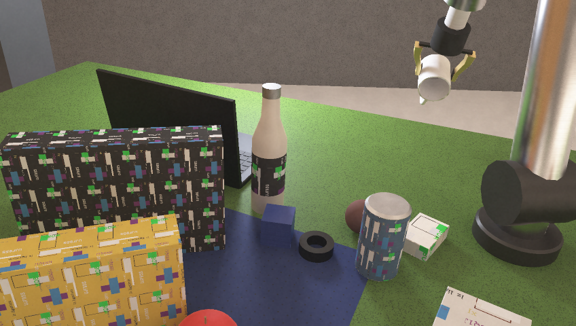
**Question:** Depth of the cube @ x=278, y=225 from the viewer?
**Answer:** About 27.7 inches.

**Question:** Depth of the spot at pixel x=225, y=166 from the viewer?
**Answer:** About 33.3 inches.

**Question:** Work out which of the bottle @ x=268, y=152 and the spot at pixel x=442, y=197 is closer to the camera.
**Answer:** The bottle @ x=268, y=152.

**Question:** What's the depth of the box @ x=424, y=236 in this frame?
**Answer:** About 28.6 inches.

